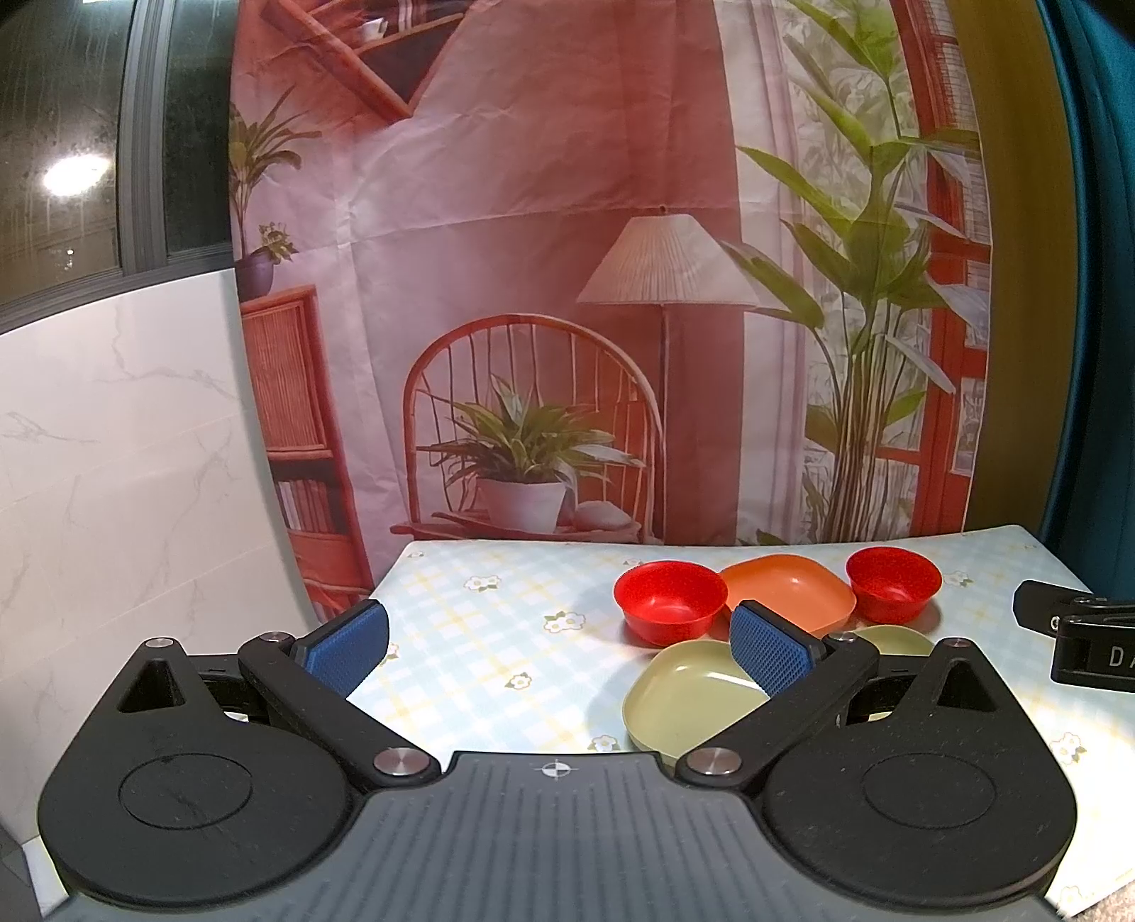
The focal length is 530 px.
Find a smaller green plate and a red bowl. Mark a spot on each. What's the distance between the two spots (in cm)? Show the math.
Smaller green plate: at (691, 689), depth ≈ 45.9 cm
Red bowl: at (667, 600), depth ≈ 58.1 cm
Offset across the image ≈ 6.0 cm
Depth offset = 58.1 − 45.9 = 12.2 cm
Total distance = √(offset across the image² + depth offset²) = √(6.0² + 12.2²) = 13.6 cm
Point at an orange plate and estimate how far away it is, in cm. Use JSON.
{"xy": [801, 590], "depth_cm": 57.2}
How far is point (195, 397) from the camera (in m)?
0.910
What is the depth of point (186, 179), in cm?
86.8
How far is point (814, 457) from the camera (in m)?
0.717
